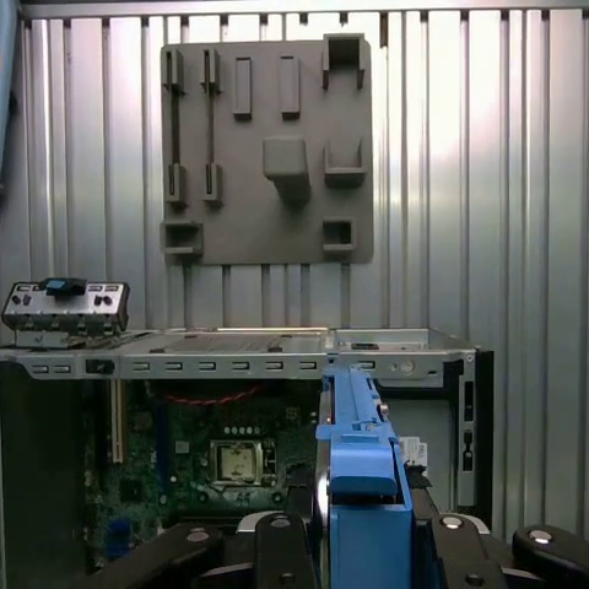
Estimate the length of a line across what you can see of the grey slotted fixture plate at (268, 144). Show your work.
True size: about 21.6 cm
Edges: (264, 42), (267, 263)
Size in pixels = sqrt((267 - 264)^2 + (263 - 42)^2) = 221 px
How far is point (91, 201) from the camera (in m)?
0.49
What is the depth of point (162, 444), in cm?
47.5
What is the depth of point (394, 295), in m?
0.48
